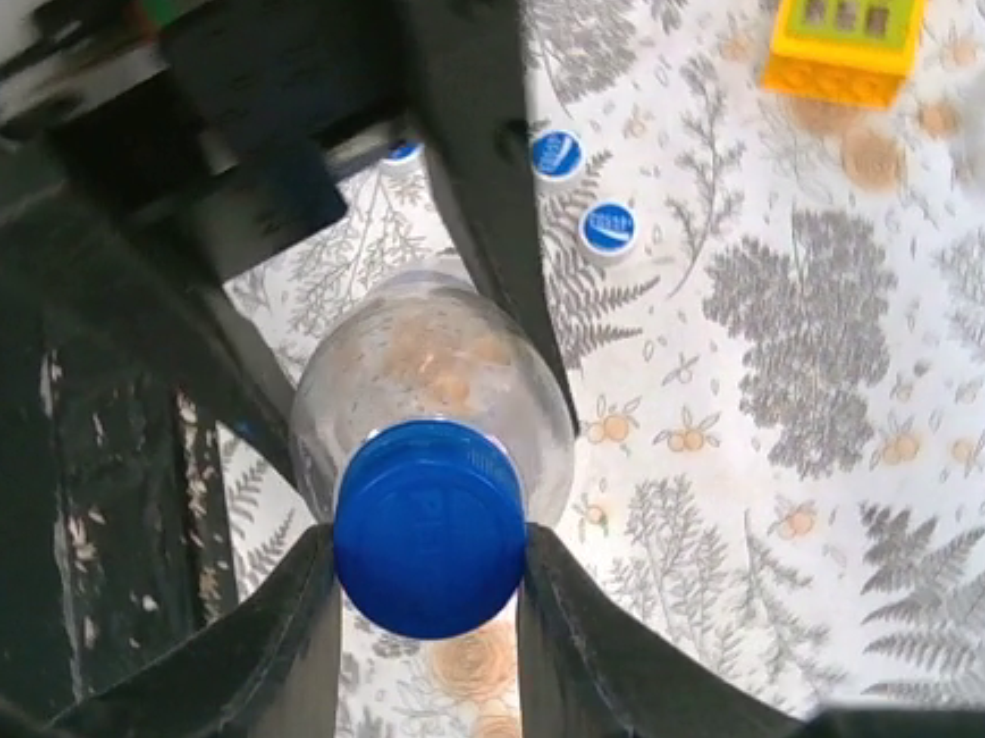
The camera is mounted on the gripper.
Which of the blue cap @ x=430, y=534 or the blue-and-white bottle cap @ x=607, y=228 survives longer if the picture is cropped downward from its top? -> the blue cap
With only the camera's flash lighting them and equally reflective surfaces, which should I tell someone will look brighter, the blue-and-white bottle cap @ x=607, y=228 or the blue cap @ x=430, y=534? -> the blue cap
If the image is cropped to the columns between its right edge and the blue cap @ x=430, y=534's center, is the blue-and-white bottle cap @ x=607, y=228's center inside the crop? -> yes
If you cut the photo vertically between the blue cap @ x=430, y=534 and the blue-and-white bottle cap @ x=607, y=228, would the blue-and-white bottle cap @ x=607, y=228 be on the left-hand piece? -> no
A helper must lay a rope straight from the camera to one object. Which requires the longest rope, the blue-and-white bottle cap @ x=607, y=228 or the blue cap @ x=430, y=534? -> the blue-and-white bottle cap
